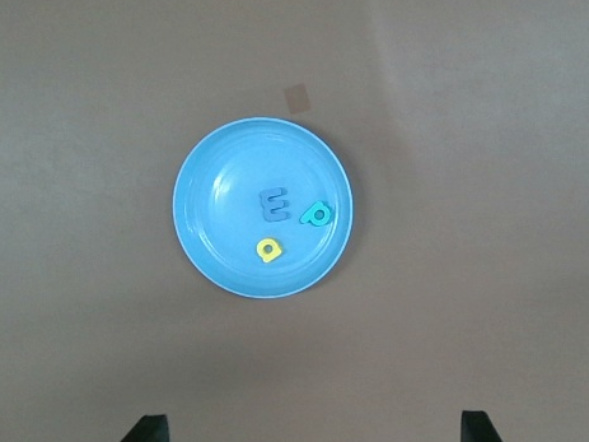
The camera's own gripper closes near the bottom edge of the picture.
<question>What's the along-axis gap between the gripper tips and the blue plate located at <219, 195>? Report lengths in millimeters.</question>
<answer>I'd say 401 mm.</answer>
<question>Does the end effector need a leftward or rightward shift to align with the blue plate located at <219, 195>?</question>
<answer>Hmm, left.</answer>
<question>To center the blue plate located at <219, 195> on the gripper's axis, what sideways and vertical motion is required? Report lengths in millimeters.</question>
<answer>It's 137 mm left and 73 mm up.</answer>
